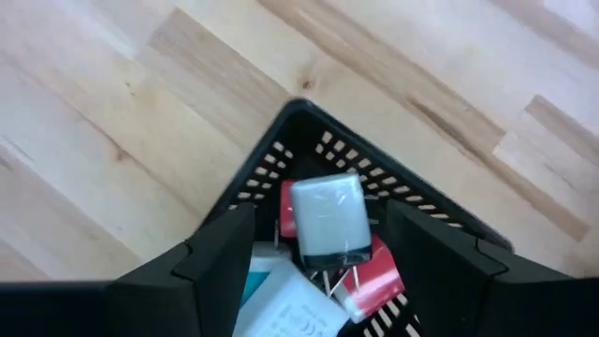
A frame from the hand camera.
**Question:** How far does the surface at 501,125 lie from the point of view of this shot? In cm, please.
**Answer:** 17.6 cm

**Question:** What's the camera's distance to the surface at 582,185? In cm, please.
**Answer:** 17.4 cm

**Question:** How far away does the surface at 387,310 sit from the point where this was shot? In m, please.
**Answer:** 0.155 m

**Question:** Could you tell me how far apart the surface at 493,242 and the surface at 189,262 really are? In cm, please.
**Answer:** 11.8 cm

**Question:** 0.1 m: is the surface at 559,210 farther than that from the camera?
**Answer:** yes

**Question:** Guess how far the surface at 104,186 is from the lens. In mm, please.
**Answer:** 185 mm

